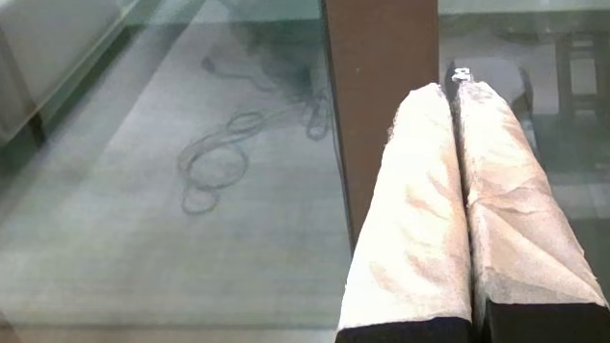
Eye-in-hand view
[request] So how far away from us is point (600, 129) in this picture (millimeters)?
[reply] 559 millimeters
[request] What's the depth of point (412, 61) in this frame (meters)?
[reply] 0.480 meters
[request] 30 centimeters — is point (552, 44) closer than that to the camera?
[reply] no
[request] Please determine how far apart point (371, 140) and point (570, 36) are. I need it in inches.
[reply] 7.5 inches
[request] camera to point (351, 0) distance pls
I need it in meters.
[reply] 0.454 meters
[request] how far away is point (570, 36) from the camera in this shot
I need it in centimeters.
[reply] 50.1 centimeters
